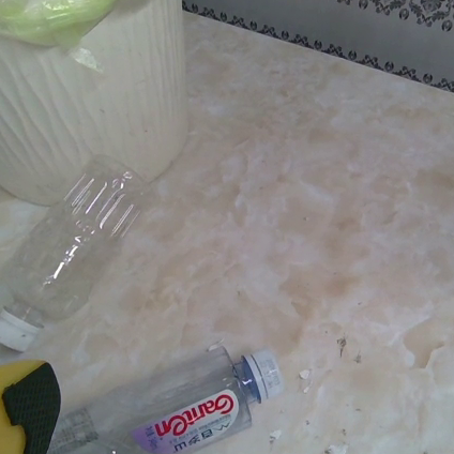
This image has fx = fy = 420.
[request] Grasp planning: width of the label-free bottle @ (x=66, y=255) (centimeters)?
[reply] 6.5 cm or so.
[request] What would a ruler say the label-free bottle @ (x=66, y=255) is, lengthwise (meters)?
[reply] Around 0.164 m, longest side.
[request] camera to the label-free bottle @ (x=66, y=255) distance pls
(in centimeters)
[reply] 33.0 cm or so.
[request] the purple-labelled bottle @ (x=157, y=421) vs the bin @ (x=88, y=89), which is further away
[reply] The bin, by depth.
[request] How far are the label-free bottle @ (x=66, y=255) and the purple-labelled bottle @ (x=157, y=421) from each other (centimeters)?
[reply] It comes to 15.5 cm.
